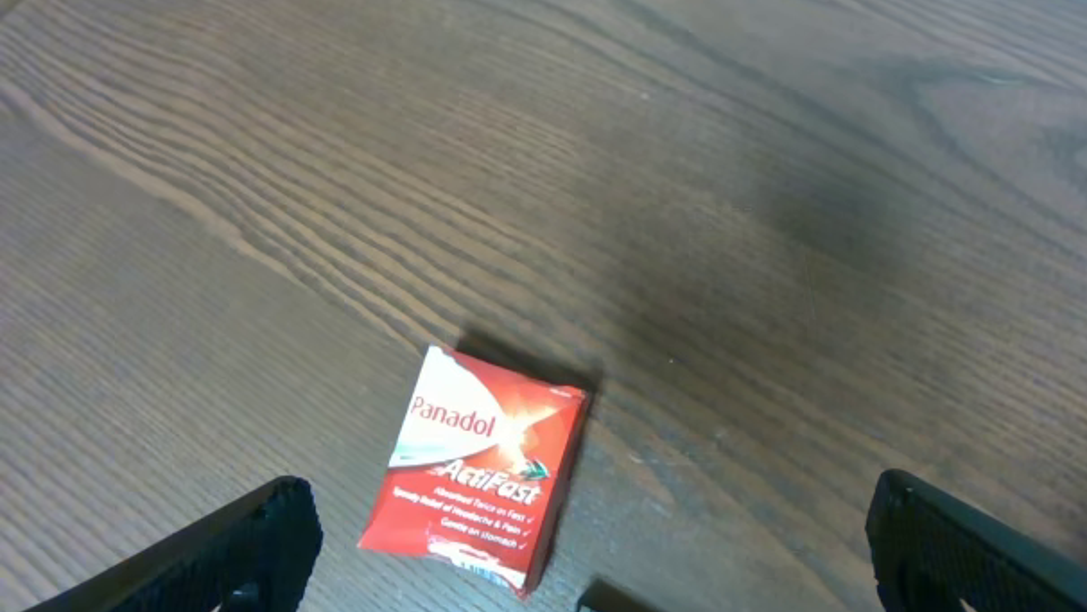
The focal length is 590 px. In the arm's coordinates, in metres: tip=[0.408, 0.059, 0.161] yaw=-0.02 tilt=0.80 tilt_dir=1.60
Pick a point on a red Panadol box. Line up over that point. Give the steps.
Red Panadol box: at (472, 492)
Going straight down, the gripper lands at: (594, 506)
Gap right in the image ≈ -0.047 m
Gap up in the image ≈ 0.005 m
Image right, in the arm's axes = (cos(yaw), sin(yaw)) = (cos(-0.02), sin(-0.02)) = (1.000, -0.020)
Image up, in the arm's axes = (-sin(yaw), cos(yaw)) = (0.020, 1.000)
Move = gap right × image right + gap up × image up = -0.047 × (1.000, -0.020) + 0.005 × (0.020, 1.000) = (-0.047, 0.006) m
New position = tip + move = (0.408, 0.059) + (-0.047, 0.006) = (0.361, 0.065) m
Length of the move = √((-0.047)² + 0.006²) = 0.047 m
Lined up before the move (within 0.02 m)? 0.047 ≥ 0.02, so no
